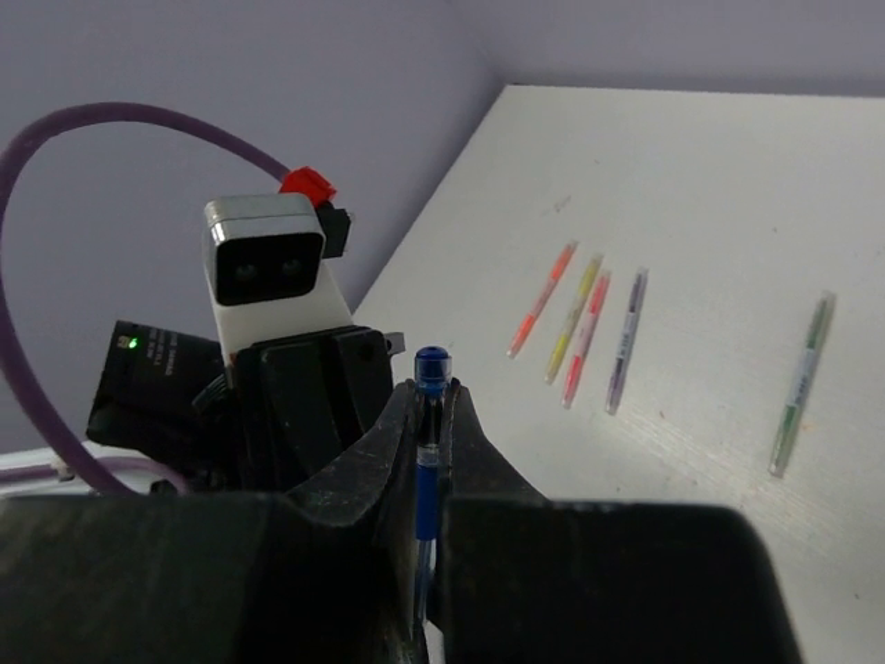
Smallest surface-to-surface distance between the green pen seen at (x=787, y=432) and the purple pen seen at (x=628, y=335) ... 13.3 cm
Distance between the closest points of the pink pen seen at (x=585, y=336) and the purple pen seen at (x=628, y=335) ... 2.9 cm
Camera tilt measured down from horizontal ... 42°
